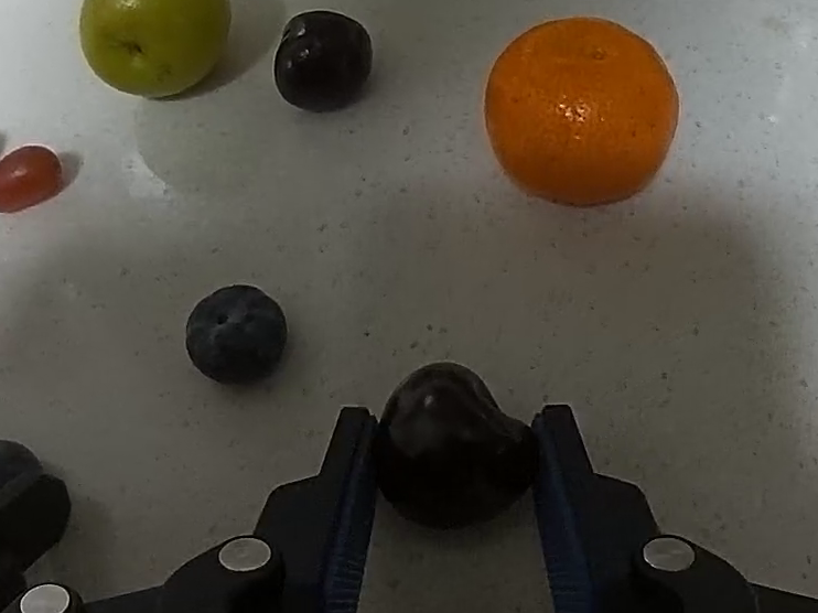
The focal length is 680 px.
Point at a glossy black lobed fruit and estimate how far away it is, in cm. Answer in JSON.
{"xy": [447, 458], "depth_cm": 10.8}
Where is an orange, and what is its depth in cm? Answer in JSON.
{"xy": [582, 99], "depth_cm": 14.1}
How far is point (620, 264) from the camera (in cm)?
15.3
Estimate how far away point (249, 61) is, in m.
0.209
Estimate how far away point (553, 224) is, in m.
0.161
